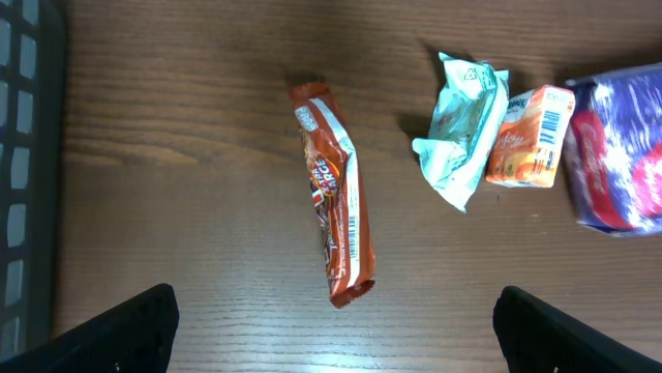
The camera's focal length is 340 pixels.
Suppose the camera faces due south. Is the brown snack bar on the west or east side of the small orange packet at pixel (524, 156)? East.
If someone at the camera is told to take the leftmost of the two, which do they pick, the brown snack bar or the small orange packet at pixel (524, 156)? The brown snack bar.
If you rotated this photo by 180 degrees, would the brown snack bar be the lower of the two, compared with the teal packet at pixel (472, 103)? No.
If this image were split down the middle into two tiles, which tile would hold the teal packet at pixel (472, 103), left or right? Right.
